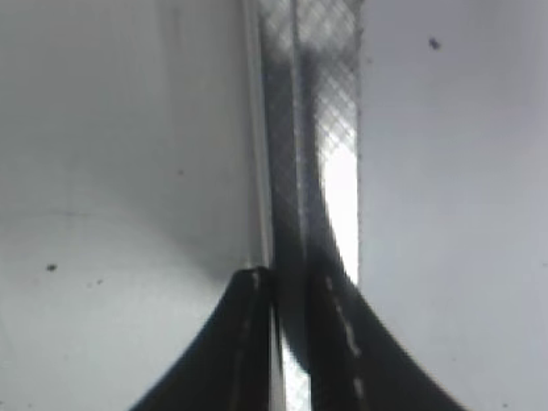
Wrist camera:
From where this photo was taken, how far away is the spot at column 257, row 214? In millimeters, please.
123

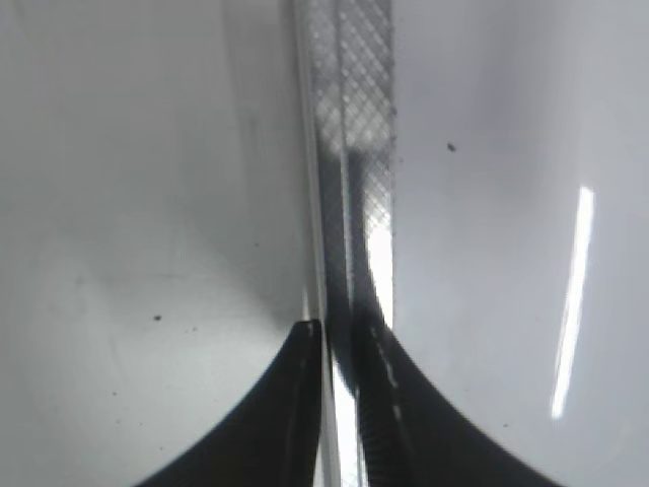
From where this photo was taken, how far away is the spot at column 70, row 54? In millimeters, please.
99

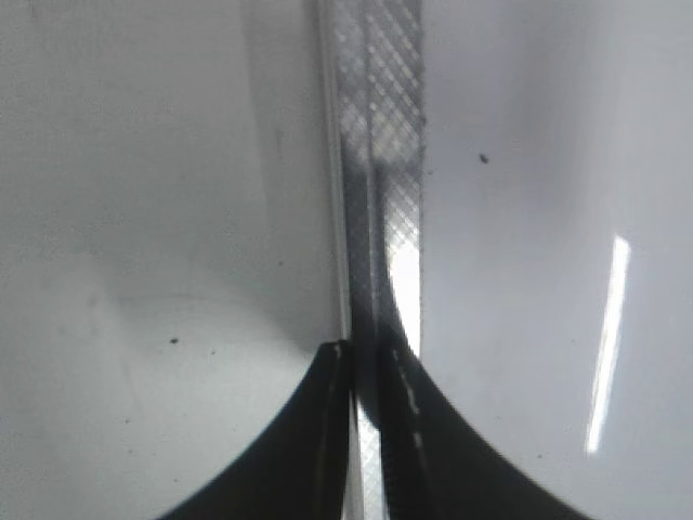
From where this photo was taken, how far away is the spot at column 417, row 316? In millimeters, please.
122

